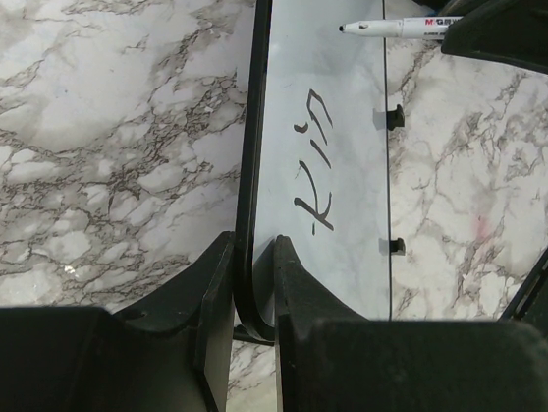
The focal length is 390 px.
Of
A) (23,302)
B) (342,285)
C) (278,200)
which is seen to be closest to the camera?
(278,200)

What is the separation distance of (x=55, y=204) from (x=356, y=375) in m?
0.329

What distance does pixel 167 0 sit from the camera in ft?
1.234

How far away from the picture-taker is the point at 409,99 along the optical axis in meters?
0.487

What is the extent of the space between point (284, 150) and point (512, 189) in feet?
1.631

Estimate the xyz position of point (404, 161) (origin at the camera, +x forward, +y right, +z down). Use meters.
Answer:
(0.464, 0.157, -0.053)

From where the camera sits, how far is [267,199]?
0.144 m

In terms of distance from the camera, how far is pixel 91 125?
0.327 metres

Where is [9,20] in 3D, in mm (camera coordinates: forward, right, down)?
(314, -223, -157)

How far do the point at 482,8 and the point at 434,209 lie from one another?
0.333 m

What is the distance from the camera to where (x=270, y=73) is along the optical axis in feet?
0.508

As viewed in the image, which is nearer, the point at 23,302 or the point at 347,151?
the point at 347,151

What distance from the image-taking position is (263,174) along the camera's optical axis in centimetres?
14.3

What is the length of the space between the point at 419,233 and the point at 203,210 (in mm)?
258

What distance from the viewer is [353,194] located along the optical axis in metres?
0.266

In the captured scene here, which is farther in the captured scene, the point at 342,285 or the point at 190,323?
the point at 342,285

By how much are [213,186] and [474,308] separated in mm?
348

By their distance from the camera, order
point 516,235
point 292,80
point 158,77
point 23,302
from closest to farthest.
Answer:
1. point 292,80
2. point 23,302
3. point 158,77
4. point 516,235

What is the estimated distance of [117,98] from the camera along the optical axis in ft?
1.113

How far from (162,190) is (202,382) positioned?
28.5 cm

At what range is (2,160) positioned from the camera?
0.968ft

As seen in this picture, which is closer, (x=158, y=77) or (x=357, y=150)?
(x=357, y=150)

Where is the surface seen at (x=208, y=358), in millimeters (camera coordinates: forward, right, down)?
(79, -13, 31)
